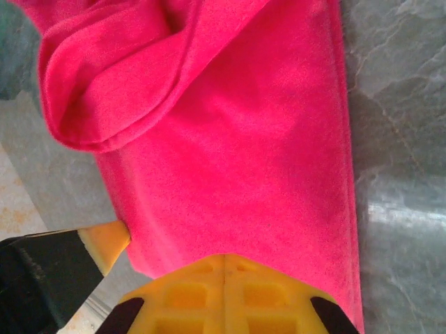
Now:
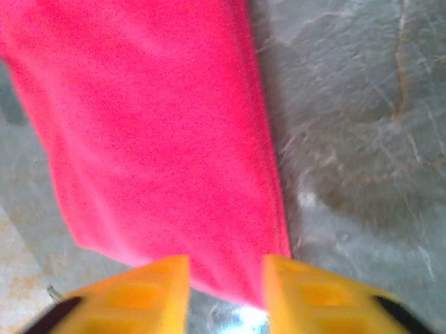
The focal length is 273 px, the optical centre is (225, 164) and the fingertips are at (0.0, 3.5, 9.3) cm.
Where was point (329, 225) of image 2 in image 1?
[388, 261]
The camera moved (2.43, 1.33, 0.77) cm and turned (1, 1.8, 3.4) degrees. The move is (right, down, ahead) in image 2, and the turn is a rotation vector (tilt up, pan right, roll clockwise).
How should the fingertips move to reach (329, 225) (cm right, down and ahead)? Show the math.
Same point in image 1: (388, 261)
Lens distortion: small
Without the rotation = (388, 261) rotated by (-1, -1.8, -3.4) degrees = (383, 255)
Parallax in x = 383 - 329 = 54 px
Pixels from centre = 383 - 225 = 158 px
Depth = (focal length * move right - pixels from centre * move ahead) / parallax = (273 * 2.43 - 158 * 0.77) / 54 = (663.39 - 121.66) / 54 = 541.73 / 54 = 10.0 cm
Right of the camera = (x - centre x) * depth / focal length = (329 - 225) * 10.0 / 273 = 3.8 cm
Down from the camera = (y - centre y) * depth / focal length = (225 - 164) * 10.0 / 273 = 2.2 cm
Offset = (right, down, depth) - fingertips = (3.8, 2.2, 10.0) - (0.0, 3.5, 9.3) = (3.8, -1.3, 0.7) cm
Between the fingers? maybe
